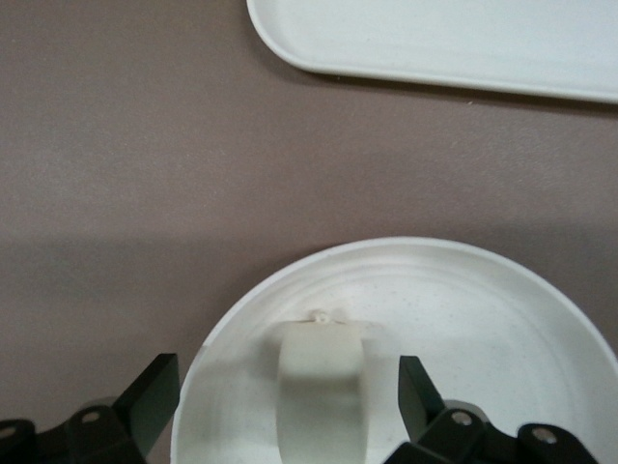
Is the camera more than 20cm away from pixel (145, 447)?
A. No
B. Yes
A
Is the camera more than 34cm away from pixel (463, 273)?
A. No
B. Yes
A
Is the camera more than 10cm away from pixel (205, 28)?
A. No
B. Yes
B
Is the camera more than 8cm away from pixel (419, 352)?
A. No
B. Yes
B
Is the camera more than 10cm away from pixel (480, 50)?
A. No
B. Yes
B
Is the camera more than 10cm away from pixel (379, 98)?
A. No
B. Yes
B
